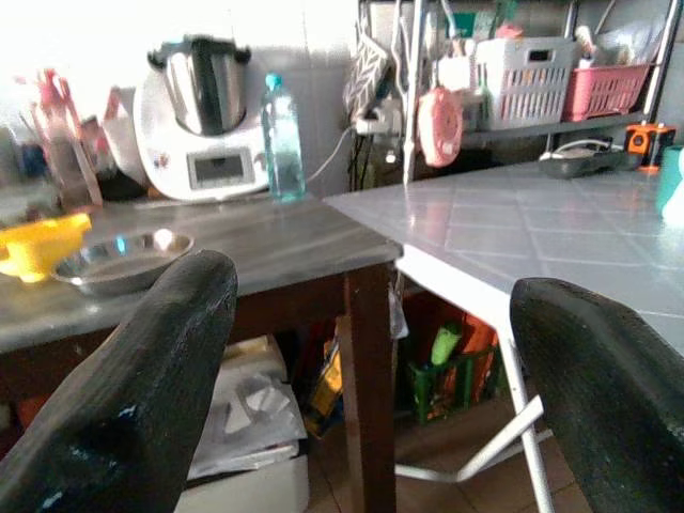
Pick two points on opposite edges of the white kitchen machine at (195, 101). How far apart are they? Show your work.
Real size ≈ 30.4 cm
Endpoints: (190, 37), (205, 200)
Size in pixels = √((205 - 190)² + (200 - 37)²) = 164 px
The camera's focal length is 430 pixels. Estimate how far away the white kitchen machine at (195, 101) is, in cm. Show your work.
Distance = focal length · real size / size in pixels = 430 · 30.4 / 164 = 79.7 cm
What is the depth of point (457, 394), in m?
1.171
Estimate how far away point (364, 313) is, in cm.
62.4
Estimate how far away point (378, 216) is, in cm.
72.3
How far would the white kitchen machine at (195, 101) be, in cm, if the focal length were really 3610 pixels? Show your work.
Distance = focal length · real size / size in pixels = 3610 · 30.4 / 164 = 669.2 cm
